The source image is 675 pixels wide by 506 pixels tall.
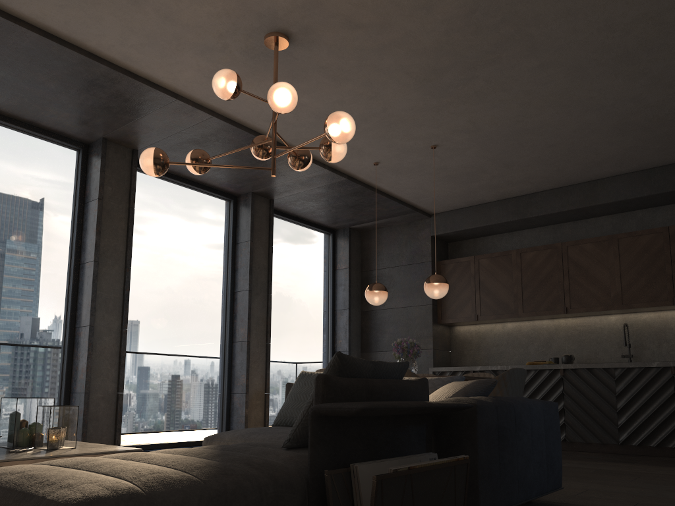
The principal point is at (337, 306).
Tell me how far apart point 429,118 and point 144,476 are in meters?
4.34

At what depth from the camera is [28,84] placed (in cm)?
459

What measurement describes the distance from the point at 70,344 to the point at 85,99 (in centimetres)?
217

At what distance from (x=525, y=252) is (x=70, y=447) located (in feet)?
19.0

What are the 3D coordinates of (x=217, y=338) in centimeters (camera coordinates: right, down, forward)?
(-139, 37, 678)

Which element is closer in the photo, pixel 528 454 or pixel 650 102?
pixel 528 454

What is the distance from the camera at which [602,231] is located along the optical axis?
23.0ft

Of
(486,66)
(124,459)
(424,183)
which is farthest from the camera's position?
(424,183)

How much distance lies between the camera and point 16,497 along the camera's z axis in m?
1.65

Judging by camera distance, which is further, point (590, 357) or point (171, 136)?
point (590, 357)

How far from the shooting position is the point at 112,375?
17.8ft

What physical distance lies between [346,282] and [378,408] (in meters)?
6.36

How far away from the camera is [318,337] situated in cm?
819

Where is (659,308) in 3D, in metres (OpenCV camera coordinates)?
(3.50, 0.02, 6.32)

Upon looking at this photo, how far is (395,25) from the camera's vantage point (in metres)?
3.90

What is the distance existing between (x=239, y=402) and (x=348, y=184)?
2.81m

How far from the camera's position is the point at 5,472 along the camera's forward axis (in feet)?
6.17

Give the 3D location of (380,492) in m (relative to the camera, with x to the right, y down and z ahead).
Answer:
(0.14, 0.60, 1.89)

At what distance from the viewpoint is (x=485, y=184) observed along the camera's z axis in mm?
6837

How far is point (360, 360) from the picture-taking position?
2.48 meters

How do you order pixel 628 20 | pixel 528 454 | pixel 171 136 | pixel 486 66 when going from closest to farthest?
pixel 528 454 < pixel 628 20 < pixel 486 66 < pixel 171 136

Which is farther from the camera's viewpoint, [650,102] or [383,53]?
[650,102]

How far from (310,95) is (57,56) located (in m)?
1.91
